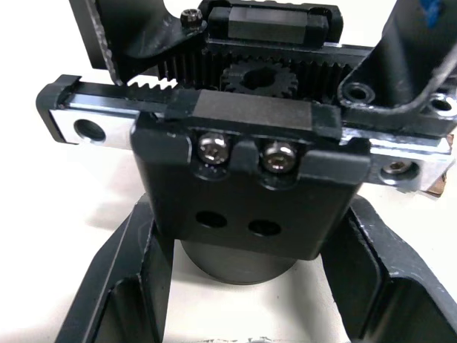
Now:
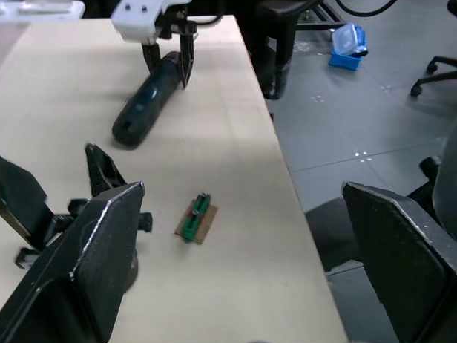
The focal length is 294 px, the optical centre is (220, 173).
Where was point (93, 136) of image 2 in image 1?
hidden
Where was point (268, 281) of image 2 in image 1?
out of view
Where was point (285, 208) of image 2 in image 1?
out of view
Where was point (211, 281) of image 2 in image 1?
out of view
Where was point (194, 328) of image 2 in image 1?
out of view
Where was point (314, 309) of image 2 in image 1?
out of view
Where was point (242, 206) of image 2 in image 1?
out of view
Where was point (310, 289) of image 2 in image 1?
out of view
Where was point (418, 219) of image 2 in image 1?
on the gripper
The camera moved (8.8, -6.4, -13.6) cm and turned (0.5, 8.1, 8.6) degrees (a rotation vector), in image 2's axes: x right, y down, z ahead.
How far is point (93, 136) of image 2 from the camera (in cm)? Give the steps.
Match in image 1: hidden, so can't triangulate
Depth: about 35.0 cm
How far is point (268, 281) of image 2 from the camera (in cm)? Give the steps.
Match in image 1: out of view, so can't triangulate
Depth: about 23.9 cm
